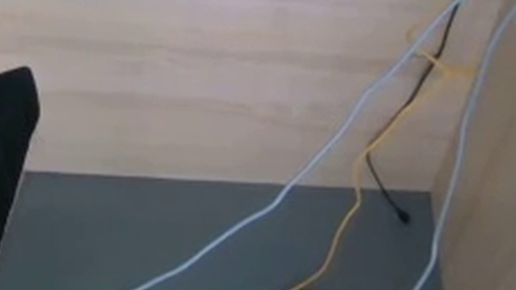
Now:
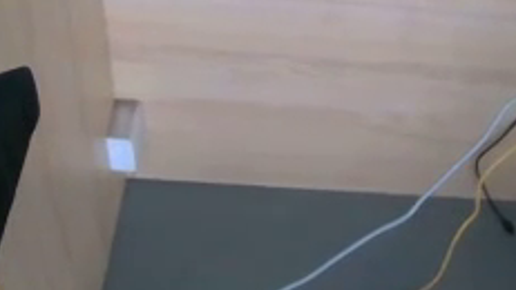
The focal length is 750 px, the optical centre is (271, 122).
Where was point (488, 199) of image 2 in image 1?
[381, 189]
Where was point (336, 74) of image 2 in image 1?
[212, 64]
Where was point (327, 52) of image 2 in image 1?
[200, 42]
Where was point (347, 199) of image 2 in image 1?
[243, 190]
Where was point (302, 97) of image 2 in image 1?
[184, 87]
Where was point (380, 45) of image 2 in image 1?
[251, 35]
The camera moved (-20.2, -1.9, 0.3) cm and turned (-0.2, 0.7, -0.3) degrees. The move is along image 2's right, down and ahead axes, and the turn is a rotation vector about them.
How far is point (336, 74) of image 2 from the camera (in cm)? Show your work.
In image 1: (212, 64)
Lens distortion: small
Without the rotation = (212, 64) rotated by (0.2, -0.7, 0.3) degrees = (203, 61)
Parallax in x = 203 - 336 = -133 px
Pixels from centre = 203 - 271 = -68 px
Depth = (focal length * move right - pixels from centre * move ahead) / parallax = (750 * (-20.2) - (-68) * 0.3) / (-133) = (-15150 - (-20.4)) / (-133) = -15129.6 / (-133) = 113.8 cm
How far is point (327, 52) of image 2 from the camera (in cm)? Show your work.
In image 1: (200, 42)
Lens distortion: small
Without the rotation = (200, 42) rotated by (0.2, -0.7, 0.3) degrees = (191, 39)
Parallax in x = 191 - 327 = -136 px
Pixels from centre = 191 - 271 = -80 px
Depth = (focal length * move right - pixels from centre * move ahead) / parallax = (750 * (-20.2) - (-80) * 0.3) / (-136) = (-15150 - (-24)) / (-136) = -15126 / (-136) = 111.2 cm
